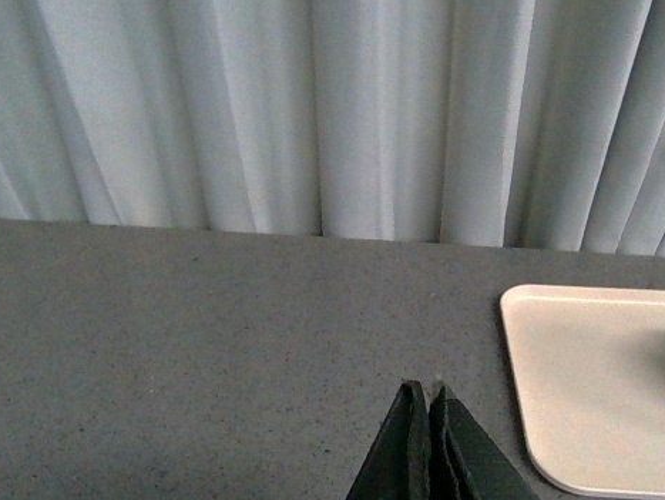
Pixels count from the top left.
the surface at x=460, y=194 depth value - 58.4 cm.
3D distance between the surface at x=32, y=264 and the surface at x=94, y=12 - 25.6 cm.
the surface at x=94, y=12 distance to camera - 54.6 cm.
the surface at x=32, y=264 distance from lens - 60.3 cm.
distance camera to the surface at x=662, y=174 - 52.9 cm.
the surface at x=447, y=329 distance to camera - 48.5 cm.
